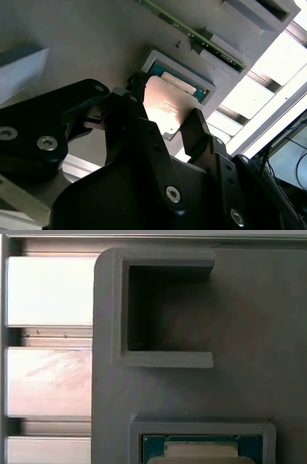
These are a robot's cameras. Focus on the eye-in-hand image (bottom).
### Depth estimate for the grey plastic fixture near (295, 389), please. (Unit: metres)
0.164 m.

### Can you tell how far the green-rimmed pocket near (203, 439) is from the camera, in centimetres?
15.6 cm.

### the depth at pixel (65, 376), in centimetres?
17.6 cm.

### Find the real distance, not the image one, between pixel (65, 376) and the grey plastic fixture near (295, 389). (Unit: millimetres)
100 mm.

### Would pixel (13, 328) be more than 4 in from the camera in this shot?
Yes.

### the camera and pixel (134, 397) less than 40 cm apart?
Yes.

